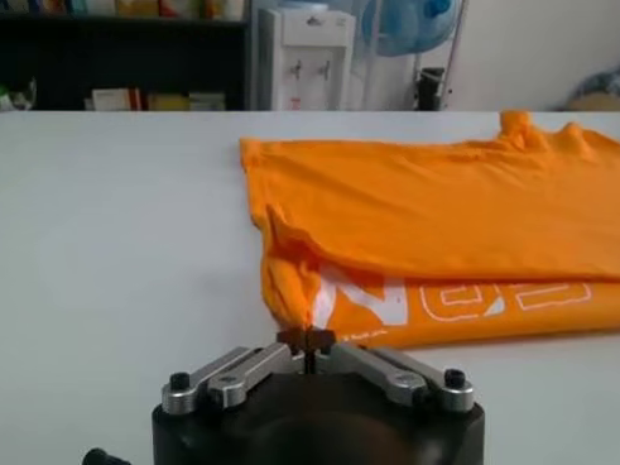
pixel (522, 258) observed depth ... 31.2 centimetres
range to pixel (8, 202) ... 33.5 centimetres
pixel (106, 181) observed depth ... 38.4 centimetres
